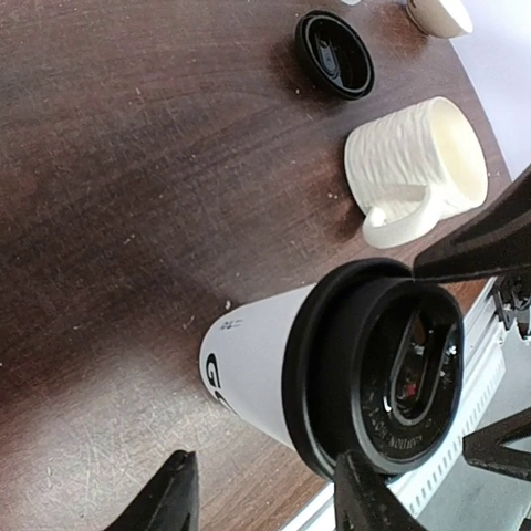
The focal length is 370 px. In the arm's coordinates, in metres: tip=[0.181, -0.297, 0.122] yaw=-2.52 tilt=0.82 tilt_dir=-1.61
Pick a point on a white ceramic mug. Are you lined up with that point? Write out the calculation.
White ceramic mug: at (414, 160)
Where the gripper would land if lowered straight down: (152, 407)
Gap right in the image ≈ 0.150 m
Gap up in the image ≈ 0.157 m
Image right, in the arm's axes = (cos(yaw), sin(yaw)) = (cos(-2.52), sin(-2.52)) = (-0.813, -0.582)
Image up, in the arm's axes = (-sin(yaw), cos(yaw)) = (0.582, -0.813)
Move = gap right × image right + gap up × image up = 0.150 × (-0.813, -0.582) + 0.157 × (0.582, -0.813) = (-0.031, -0.215) m
Target = tip + move = (0.181, -0.297) + (-0.031, -0.215) = (0.150, -0.512) m
Length of the move = √((-0.031)² + (-0.215)²) = 0.217 m
Lined up (within 0.02 m)? 0.217 ≥ 0.02, so no
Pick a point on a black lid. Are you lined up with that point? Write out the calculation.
Black lid: at (333, 54)
Where the gripper would land if lowered straight down: (152, 407)
Gap right in the image ≈ 0.135 m
Gap up in the image ≈ 0.290 m
Image right, in the arm's axes = (cos(yaw), sin(yaw)) = (cos(-2.52), sin(-2.52)) = (-0.813, -0.582)
Image up, in the arm's axes = (-sin(yaw), cos(yaw)) = (0.582, -0.813)
Move = gap right × image right + gap up × image up = 0.135 × (-0.813, -0.582) + 0.290 × (0.582, -0.813) = (0.059, -0.314) m
Target = tip + move = (0.181, -0.297) + (0.059, -0.314) = (0.240, -0.611) m
Length of the move = √(0.059² + (-0.314)²) = 0.319 m
Lined up (within 0.02 m)? 0.319 ≥ 0.02, so no
